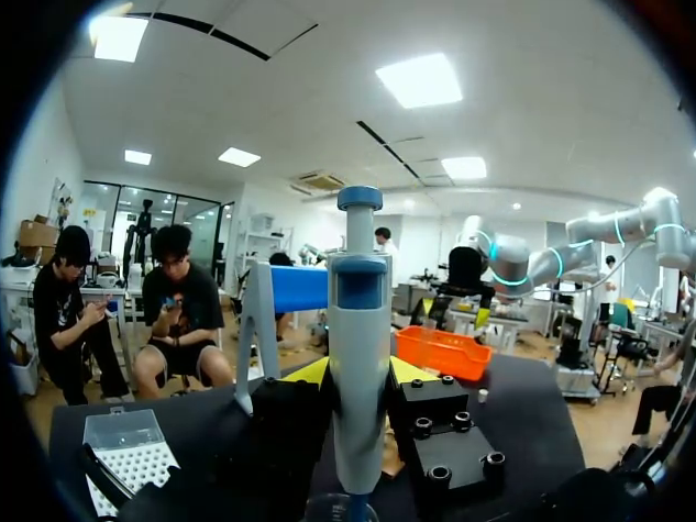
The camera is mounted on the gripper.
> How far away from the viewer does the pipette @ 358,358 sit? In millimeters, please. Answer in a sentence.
The camera is separated from the pipette @ 358,358 by 83 mm.
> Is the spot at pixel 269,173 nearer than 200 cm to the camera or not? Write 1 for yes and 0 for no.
0
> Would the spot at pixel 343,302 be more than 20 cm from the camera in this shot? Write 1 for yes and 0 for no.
0
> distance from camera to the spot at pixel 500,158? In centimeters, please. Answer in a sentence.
The estimated depth of the spot at pixel 500,158 from the camera is 238.9 cm.
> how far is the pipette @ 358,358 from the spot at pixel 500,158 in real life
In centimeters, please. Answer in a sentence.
The segment joining the spot at pixel 500,158 and the pipette @ 358,358 has a length of 336.0 cm.
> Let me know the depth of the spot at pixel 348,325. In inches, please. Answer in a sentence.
In camera coordinates, the spot at pixel 348,325 has a depth of 3.4 in.
